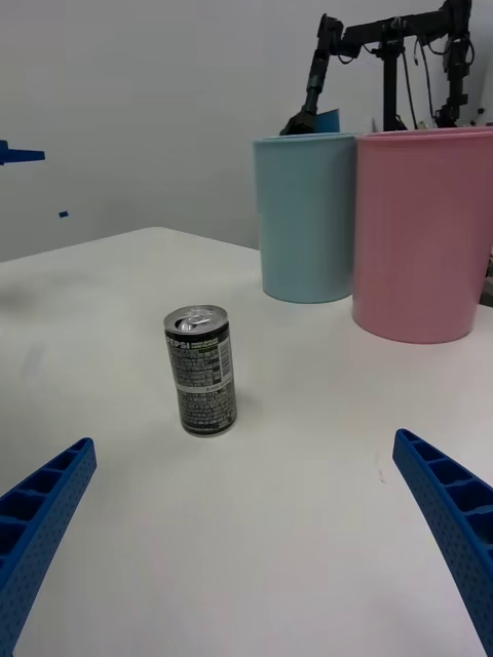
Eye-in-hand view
What's the distance from my viewpoint to the surface at (48, 134)? In metres, please. Answer in JSON. Answer: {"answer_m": 1.338}
What's the distance from my viewpoint to the surface at (433, 229)? In metres, please. Answer in JSON. Answer: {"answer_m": 0.404}
What's the distance from my viewpoint to the can seen at (200, 369)? In metres, please. Answer in JSON. Answer: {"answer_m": 0.318}
What's the distance from my viewpoint to the surface at (342, 233)? In metres, please. Answer in JSON. Answer: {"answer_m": 0.548}
What's the distance from my viewpoint to the surface at (65, 303)? In metres, please. Answer in JSON. Answer: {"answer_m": 0.653}
What's the distance from my viewpoint to the surface at (218, 117)? In metres, please. Answer in JSON. Answer: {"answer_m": 1.742}
Say which is nearer to the lens: the surface at (475, 316) or the surface at (171, 77). Answer in JSON. Answer: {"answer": "surface at (475, 316)"}
